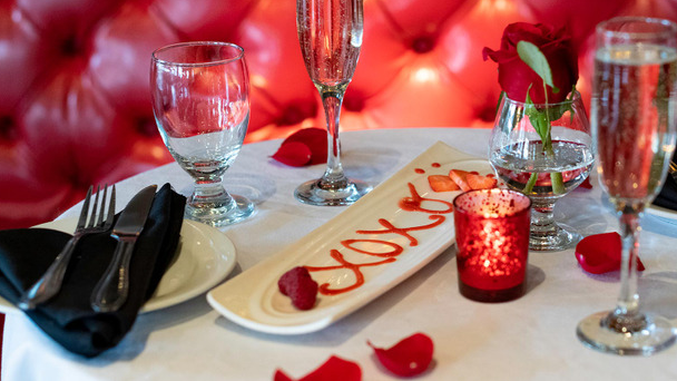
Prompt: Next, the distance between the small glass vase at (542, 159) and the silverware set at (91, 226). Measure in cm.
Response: 33.0 centimetres

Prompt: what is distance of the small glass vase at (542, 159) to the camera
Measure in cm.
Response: 96.5 centimetres

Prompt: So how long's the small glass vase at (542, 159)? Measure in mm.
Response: 107 millimetres

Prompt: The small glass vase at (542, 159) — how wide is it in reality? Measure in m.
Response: 0.075 metres

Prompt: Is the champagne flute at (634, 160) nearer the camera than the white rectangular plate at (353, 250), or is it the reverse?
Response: the champagne flute

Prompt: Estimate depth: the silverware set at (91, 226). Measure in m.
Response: 0.924 metres

